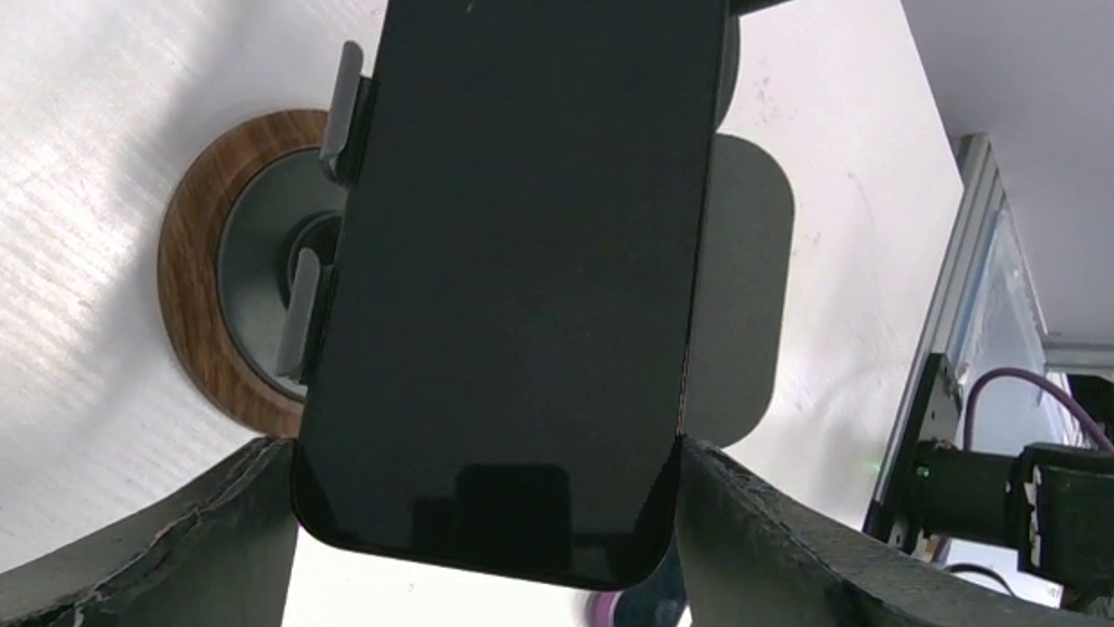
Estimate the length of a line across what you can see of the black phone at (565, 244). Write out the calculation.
Physical size ≈ 6.7 cm
Edges: (345, 221), (696, 259)
Size in pixels = √((696 − 345)² + (259 − 221)²) = 353 px
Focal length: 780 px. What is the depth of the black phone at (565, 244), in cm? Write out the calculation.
Distance = focal length × physical size / size in pixels = 780 × 6.7 / 353 = 14.8 cm
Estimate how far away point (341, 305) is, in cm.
14.8
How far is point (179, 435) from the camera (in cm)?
20.1
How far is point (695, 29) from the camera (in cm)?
15.5
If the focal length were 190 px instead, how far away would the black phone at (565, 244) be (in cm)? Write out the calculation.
Distance = focal length × physical size / size in pixels = 190 × 6.7 / 353 = 3.6 cm
